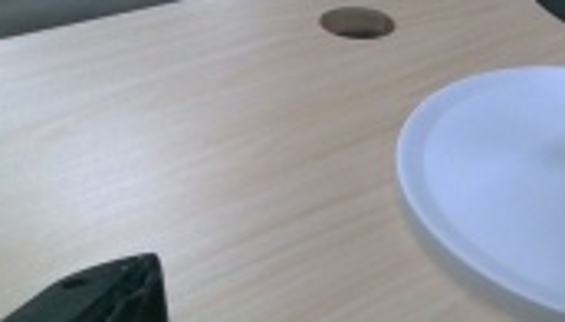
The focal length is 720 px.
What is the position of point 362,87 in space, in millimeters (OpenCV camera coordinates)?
(46, -42, 409)

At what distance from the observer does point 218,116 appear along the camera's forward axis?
386mm

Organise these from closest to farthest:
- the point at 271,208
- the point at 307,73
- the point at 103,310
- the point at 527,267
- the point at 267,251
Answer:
the point at 103,310
the point at 527,267
the point at 267,251
the point at 271,208
the point at 307,73

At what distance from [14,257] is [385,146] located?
171mm

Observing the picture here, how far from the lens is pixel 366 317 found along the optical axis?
0.874 ft

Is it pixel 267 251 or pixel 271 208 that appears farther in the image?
pixel 271 208

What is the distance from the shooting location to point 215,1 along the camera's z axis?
1.656 ft

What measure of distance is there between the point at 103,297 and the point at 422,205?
235 mm

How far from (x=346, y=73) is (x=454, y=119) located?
3.41 inches

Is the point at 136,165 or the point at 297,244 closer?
the point at 297,244

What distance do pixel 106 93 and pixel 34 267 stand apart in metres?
0.132

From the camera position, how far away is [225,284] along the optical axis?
28.4 centimetres

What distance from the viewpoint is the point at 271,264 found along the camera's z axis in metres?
0.292

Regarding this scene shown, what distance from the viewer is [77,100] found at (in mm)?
399

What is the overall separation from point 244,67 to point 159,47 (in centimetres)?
5.4

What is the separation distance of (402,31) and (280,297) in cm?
25.1

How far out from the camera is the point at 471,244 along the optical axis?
281mm

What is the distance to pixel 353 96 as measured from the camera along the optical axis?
40.0 centimetres

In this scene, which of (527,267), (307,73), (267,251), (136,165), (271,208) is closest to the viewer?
(527,267)

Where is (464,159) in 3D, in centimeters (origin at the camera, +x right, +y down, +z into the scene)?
(8.6, -0.1, 33.0)

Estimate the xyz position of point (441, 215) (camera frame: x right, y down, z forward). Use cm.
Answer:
(6.8, 2.3, 29.8)

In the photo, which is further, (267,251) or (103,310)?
(267,251)

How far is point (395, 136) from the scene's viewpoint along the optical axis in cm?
36.9
